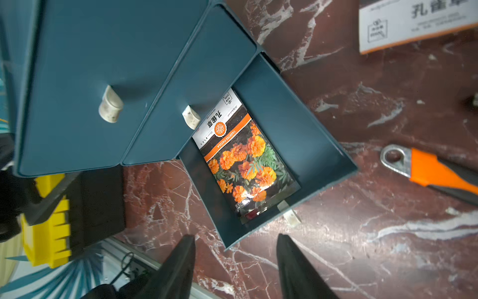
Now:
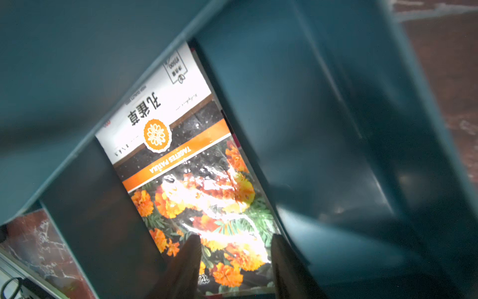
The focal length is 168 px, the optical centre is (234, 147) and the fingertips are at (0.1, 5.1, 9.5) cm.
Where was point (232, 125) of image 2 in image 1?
[252, 115]
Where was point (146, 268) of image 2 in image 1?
[216, 207]
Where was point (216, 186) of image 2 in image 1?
[248, 146]
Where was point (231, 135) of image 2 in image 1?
[252, 119]
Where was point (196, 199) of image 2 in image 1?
[239, 155]
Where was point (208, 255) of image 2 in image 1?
[247, 184]
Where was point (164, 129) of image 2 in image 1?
[223, 125]
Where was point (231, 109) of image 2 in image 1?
[250, 109]
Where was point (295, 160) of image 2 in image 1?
[280, 123]
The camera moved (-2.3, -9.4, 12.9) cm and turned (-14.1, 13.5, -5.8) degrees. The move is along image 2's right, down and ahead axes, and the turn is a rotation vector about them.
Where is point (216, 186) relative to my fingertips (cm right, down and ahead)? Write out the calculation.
Same point in image 1: (248, 146)
Lens distortion: small
Without the rotation = (248, 146) rotated by (14.1, -13.5, 5.8) degrees = (210, 103)
Shift in y = 103 − 186 = -83 px
Pixels from centre = 103 − 147 = -44 px
Depth = (focal length × move down − pixels from centre × move ahead) / shift = (168 × (-9.4) − (-44) × 12.9) / (-83) = (-1579.2 − (-567.6)) / (-83) = -1011.6 / (-83) = 12.2 cm
Right of the camera ≈ -1.4 cm
Down from the camera ≈ 2.7 cm
From the fingertips = (right, down, depth) − fingertips = (-1.4, 2.7, 12.2) − (0.1, 5.1, 9.5) = (-1.5, -2.4, 2.7) cm
Between the fingers? no
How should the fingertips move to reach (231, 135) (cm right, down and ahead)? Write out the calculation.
Same point in image 1: (252, 119)
Lens distortion: small
Without the rotation = (252, 119) rotated by (14.1, -13.5, 5.8) degrees = (217, 74)
Shift in y = 74 − 135 = -61 px
Pixels from centre = 74 − 147 = -73 px
Depth = (focal length × move down − pixels from centre × move ahead) / shift = (168 × (-9.4) − (-73) × 12.9) / (-61) = (-1579.2 − (-941.7)) / (-61) = -637.5 / (-61) = 10.5 cm
Right of the camera = (x − centre x) × depth / focal length = (231 − 234) × 10.5 / 168 = -0.2 cm
Down from the camera = (y − centre y) × depth / focal length = (135 − 147) × 10.5 / 168 = -0.8 cm
From the fingertips = (right, down, depth) − fingertips = (-0.2, -0.8, 10.5) − (0.1, 5.1, 9.5) = (-0.3, -5.9, 1.0) cm
Between the fingers? no
